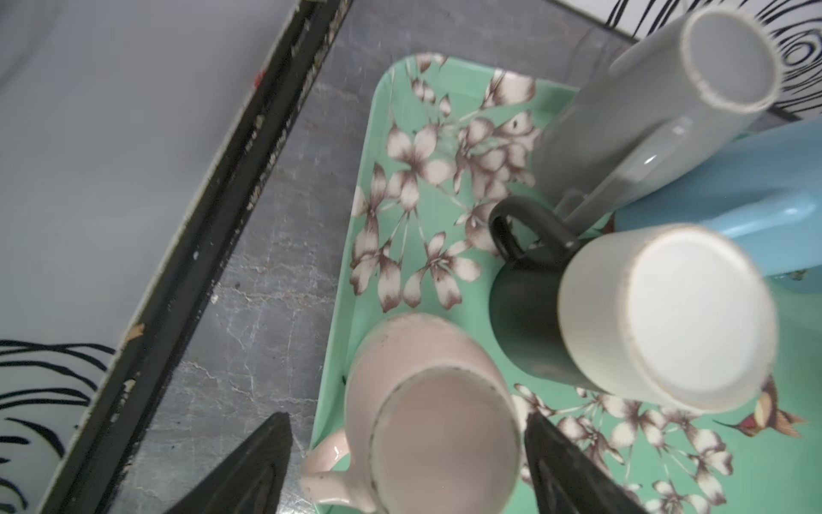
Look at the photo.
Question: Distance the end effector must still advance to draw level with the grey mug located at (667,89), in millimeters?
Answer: 89 mm.

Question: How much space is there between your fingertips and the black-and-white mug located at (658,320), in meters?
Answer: 0.101 m.

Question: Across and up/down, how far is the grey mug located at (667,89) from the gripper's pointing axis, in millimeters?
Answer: Right 121 mm, up 95 mm.

